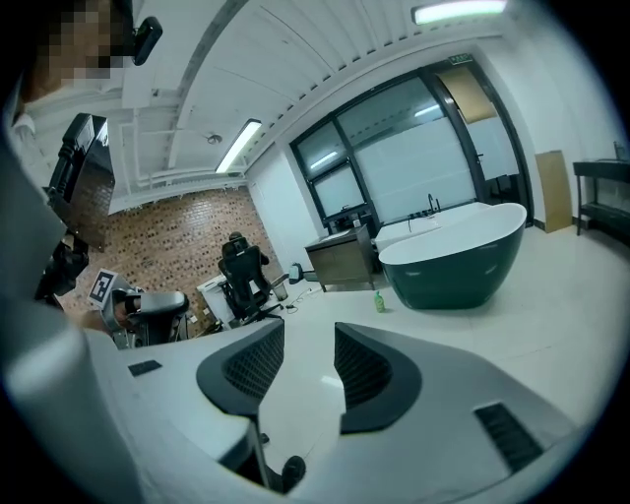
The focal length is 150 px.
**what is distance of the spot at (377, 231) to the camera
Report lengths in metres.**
~2.280 metres.

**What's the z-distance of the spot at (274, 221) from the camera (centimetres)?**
~301.7 centimetres.

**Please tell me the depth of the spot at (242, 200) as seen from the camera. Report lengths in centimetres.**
~293.9 centimetres.

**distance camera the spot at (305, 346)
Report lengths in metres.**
~1.206 metres.

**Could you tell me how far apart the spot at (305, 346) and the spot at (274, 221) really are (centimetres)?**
~244.6 centimetres.

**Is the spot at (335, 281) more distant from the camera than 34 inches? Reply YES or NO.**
YES.

